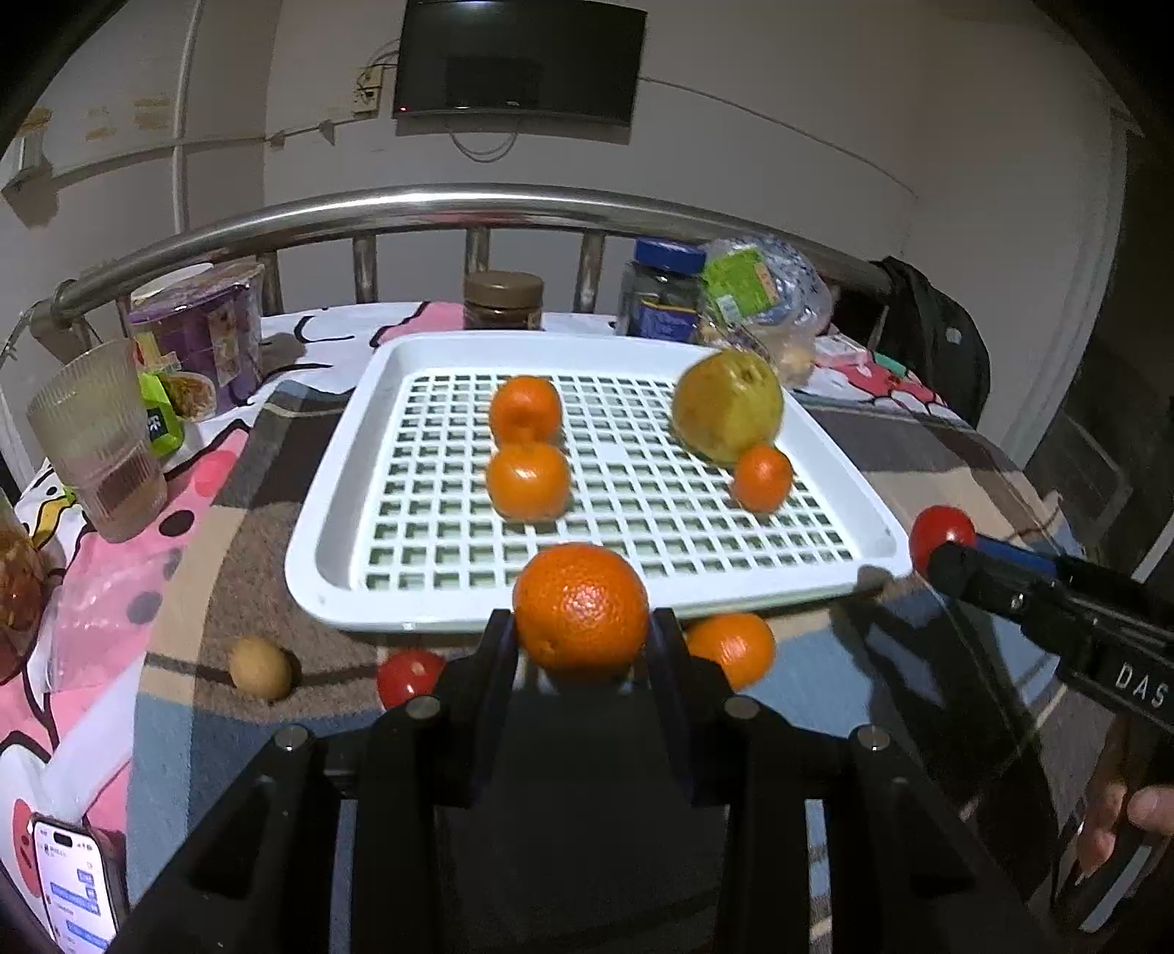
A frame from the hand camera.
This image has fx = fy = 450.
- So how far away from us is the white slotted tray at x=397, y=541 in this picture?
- Roughly 19.8cm from the viewpoint.
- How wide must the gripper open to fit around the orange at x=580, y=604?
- Close to 3.5cm.
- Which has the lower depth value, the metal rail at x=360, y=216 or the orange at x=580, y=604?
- The closer one is the orange.
